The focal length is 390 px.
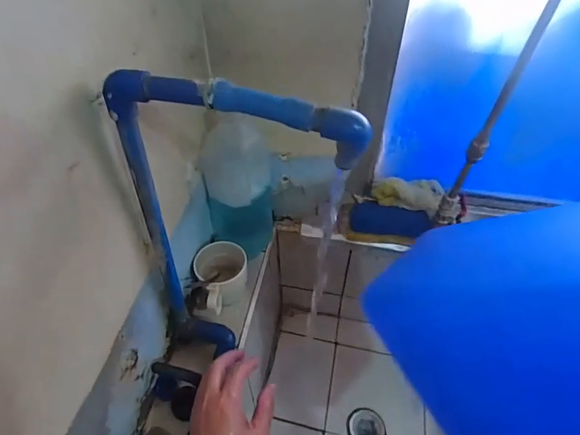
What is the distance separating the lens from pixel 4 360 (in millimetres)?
282

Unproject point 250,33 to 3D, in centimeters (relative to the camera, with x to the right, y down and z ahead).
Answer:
(-5.9, -27.4, 58.4)

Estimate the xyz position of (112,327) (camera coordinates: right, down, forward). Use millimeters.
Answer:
(-200, 124, 430)

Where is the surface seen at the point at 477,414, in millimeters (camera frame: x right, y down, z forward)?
(200, 211, 439)

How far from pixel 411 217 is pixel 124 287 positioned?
55.5cm

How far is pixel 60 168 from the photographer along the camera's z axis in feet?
1.058

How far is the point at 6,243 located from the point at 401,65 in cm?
58.8

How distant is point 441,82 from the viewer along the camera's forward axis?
67.0 centimetres

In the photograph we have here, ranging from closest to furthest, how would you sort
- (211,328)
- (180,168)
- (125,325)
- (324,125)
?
(324,125) → (125,325) → (180,168) → (211,328)

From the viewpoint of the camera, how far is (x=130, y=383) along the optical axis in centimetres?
49.7

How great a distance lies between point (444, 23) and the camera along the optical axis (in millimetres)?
597

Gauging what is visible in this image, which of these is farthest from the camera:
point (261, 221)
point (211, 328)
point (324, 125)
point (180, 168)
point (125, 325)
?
point (261, 221)

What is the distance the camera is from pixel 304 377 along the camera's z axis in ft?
2.916

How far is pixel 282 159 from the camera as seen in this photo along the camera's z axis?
0.704m

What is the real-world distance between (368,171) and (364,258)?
18.3 centimetres

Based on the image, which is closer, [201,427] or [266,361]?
[201,427]

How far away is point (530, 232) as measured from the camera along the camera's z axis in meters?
0.400

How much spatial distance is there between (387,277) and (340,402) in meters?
0.515

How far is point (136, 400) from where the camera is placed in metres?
0.519

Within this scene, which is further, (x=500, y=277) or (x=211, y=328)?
(x=211, y=328)

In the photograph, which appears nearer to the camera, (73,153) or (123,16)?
(73,153)

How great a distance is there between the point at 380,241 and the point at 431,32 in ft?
1.242

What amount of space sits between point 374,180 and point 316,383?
0.467 metres
